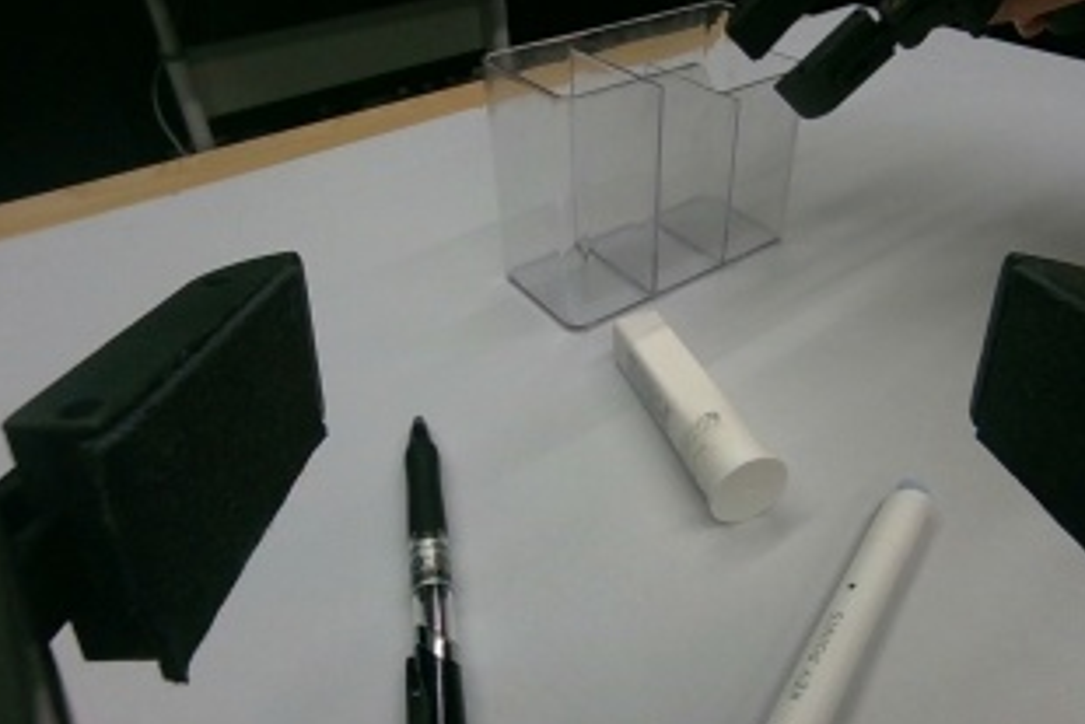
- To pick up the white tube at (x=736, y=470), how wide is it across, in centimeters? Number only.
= 2.3
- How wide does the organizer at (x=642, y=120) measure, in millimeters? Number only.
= 135
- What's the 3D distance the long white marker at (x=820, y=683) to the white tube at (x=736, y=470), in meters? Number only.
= 0.062
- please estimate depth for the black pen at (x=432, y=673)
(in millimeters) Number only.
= 192
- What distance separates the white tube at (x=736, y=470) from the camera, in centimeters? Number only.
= 22.5
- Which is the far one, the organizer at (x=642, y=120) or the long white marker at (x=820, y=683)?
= organizer
